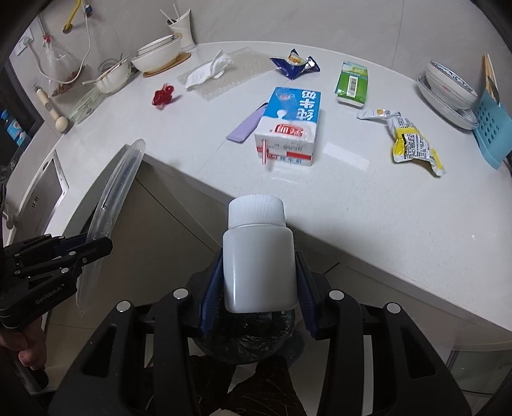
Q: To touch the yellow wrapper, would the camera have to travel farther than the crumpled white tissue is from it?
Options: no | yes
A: no
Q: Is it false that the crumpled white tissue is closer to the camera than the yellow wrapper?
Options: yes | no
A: yes
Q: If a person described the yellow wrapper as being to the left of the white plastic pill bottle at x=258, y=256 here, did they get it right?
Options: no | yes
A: no
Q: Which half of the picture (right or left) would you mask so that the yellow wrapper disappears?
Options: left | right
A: right
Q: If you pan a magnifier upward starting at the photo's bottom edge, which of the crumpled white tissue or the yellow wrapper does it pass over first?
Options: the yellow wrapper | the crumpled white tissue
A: the yellow wrapper
